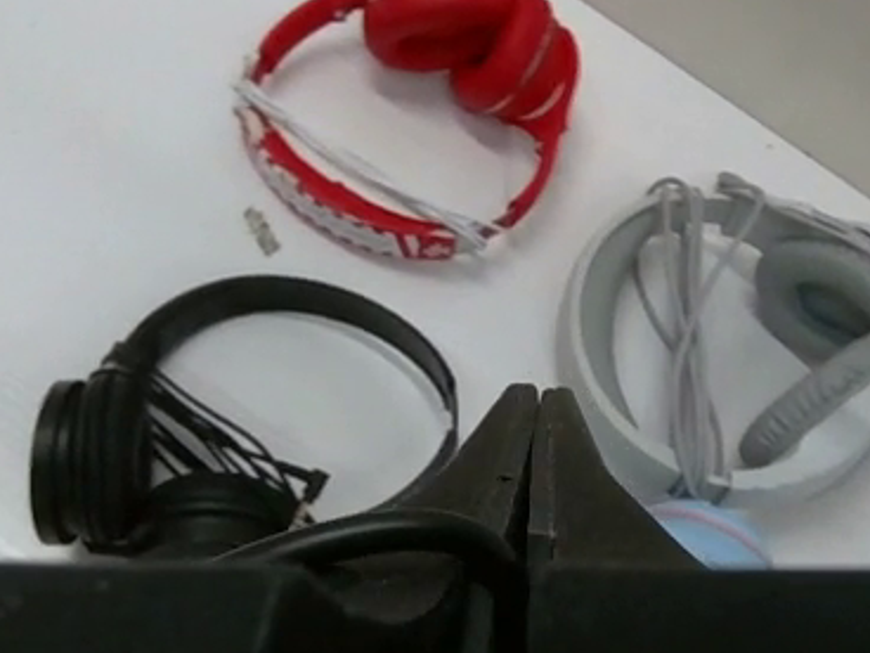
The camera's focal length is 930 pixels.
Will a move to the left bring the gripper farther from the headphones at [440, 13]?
No
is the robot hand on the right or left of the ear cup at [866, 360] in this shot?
Left
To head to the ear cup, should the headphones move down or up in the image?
Down
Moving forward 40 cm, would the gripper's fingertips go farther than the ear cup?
Yes
